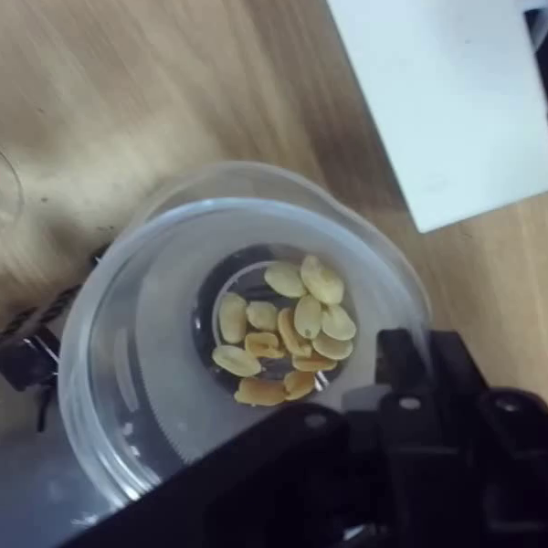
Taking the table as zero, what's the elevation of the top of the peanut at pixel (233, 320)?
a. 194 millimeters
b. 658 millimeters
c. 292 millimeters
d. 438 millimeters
a
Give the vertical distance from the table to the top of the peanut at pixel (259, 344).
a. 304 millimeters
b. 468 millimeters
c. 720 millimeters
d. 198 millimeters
d
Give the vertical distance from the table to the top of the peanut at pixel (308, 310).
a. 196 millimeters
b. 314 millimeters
a
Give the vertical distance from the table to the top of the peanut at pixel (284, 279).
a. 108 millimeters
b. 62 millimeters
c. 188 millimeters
c
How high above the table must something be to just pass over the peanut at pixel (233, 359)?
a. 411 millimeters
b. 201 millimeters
b
